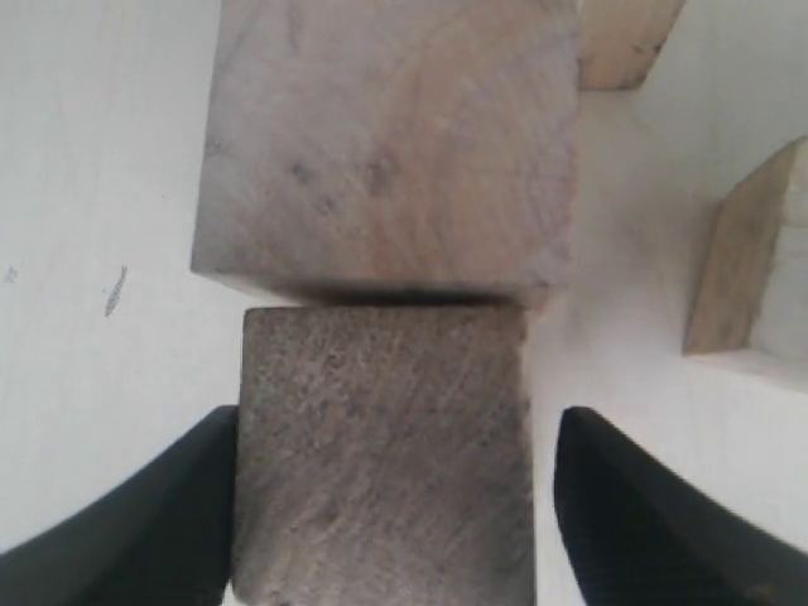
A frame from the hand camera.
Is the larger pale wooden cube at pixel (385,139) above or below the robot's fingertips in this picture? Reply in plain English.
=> The larger pale wooden cube at pixel (385,139) appears above the robot's fingertips in the picture.
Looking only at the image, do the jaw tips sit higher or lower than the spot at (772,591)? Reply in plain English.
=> The jaw tips are higher in the image.
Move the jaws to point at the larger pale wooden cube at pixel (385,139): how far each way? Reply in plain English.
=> The sideways and vertical offset from the gripper's axis to the larger pale wooden cube at pixel (385,139) is 0.2 cm left and 5.9 cm up.
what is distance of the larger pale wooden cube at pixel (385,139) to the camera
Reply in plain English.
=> The distance from the camera to the larger pale wooden cube at pixel (385,139) is 9.5 cm.
